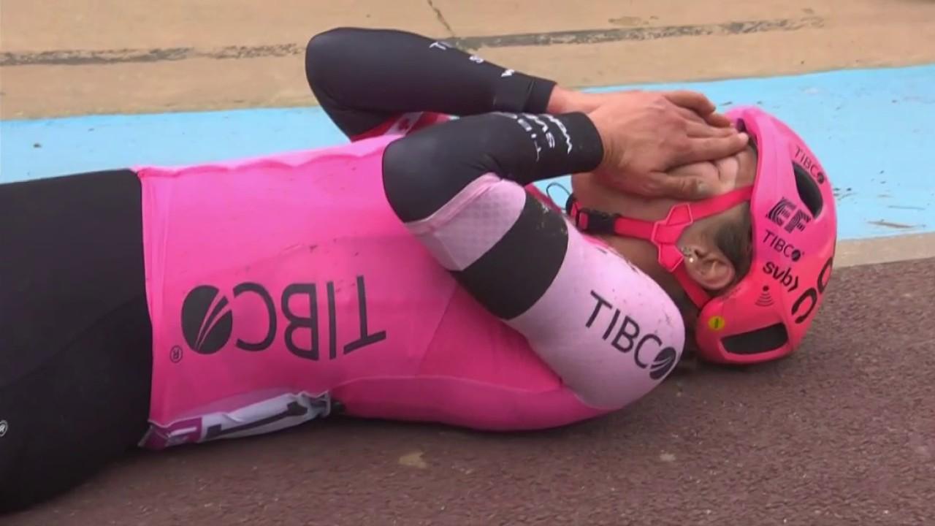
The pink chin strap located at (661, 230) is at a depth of 6 ft.
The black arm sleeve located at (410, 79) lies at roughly 6 ft from the camera.
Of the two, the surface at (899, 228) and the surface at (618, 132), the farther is the surface at (899, 228).
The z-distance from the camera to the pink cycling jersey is 6 ft.
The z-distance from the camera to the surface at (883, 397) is 6 ft.
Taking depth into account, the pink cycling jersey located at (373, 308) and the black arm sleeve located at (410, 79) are 1 ft apart.
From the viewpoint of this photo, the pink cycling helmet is 6 ft away.
